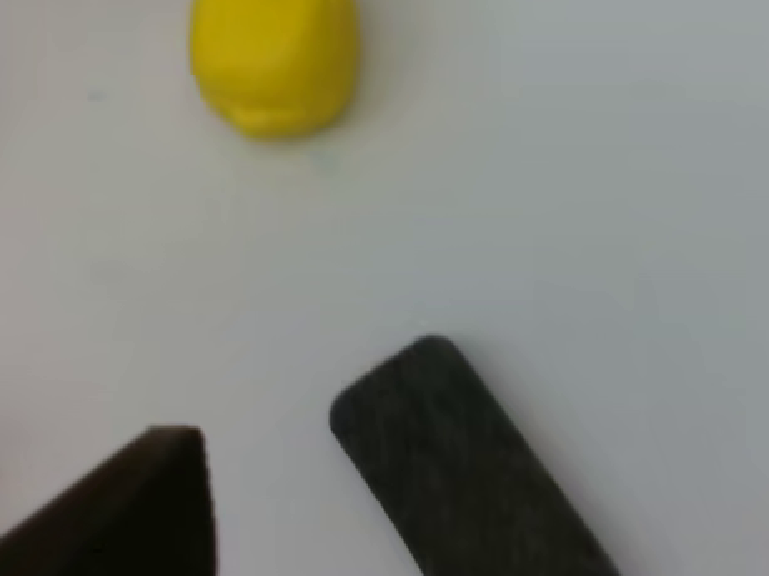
### From the wrist camera's view, if the gripper slides left, is it moving away from or toward the lemon?
toward

### Pushing the lemon away from the eraser: left or right, camera view?
left

